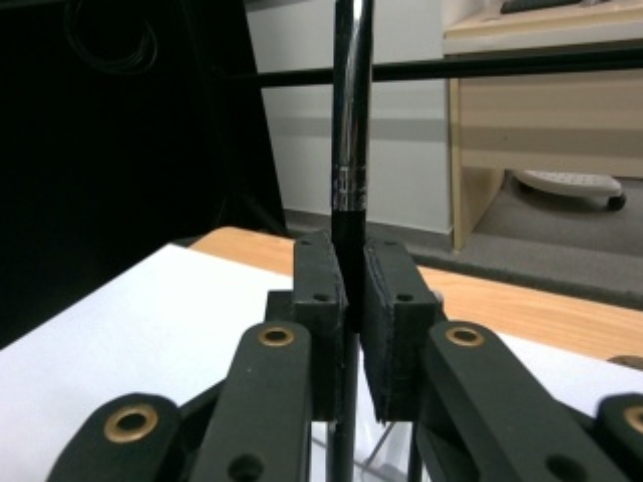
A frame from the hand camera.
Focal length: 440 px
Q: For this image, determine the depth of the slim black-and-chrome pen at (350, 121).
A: The depth is 9.2 cm.
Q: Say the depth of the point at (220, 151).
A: Around 150.6 cm.
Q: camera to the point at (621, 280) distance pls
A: Close to 129.8 cm.
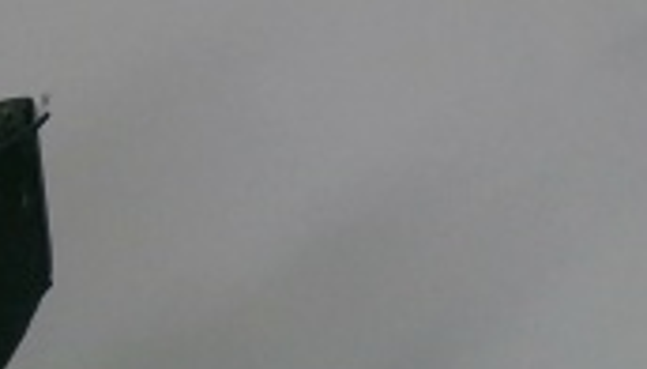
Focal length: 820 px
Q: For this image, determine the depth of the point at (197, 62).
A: The depth is 23.7 cm.
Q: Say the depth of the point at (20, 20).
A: Around 24.3 cm.
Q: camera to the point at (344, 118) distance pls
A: Close to 22.7 cm.
